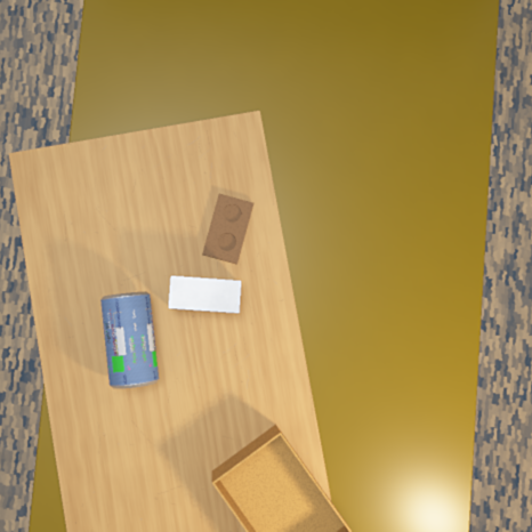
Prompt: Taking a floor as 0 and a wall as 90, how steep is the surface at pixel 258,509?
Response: 0°

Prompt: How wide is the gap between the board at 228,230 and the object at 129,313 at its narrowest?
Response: 9 cm

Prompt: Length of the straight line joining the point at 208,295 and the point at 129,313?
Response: 10 cm

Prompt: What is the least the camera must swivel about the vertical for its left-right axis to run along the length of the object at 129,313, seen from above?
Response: 83°

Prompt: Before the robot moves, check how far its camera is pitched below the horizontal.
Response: 84°

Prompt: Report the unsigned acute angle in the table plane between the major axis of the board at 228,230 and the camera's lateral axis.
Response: 75°

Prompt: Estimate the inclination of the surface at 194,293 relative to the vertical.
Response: 90°

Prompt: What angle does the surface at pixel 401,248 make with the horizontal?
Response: 0°

